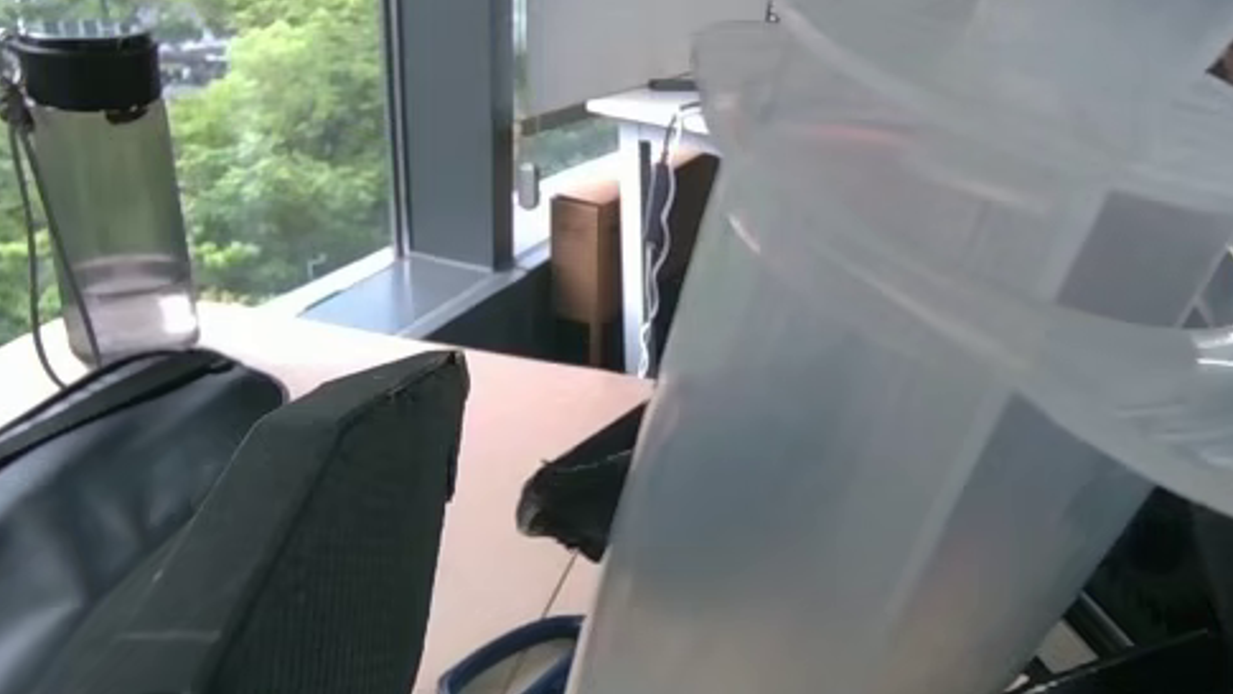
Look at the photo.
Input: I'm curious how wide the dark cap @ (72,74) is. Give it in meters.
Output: 0.036m
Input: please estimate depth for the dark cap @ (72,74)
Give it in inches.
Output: 20.1in
